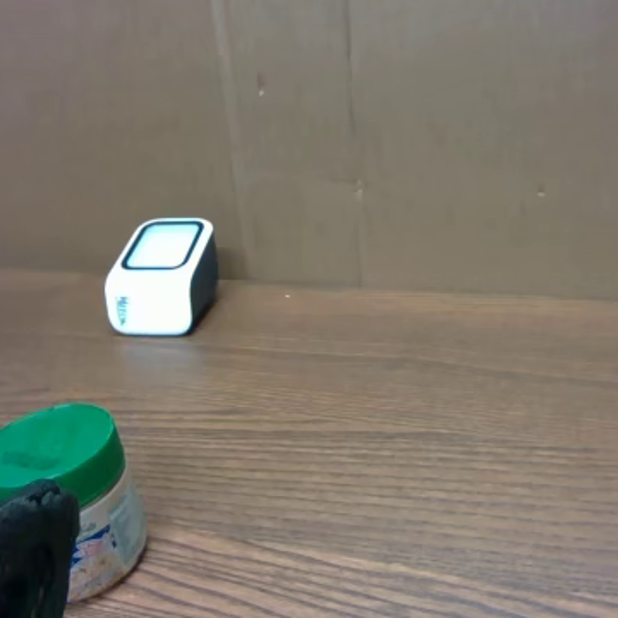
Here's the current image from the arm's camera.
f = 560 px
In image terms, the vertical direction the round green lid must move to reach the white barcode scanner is up.
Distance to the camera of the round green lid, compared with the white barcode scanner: closer.
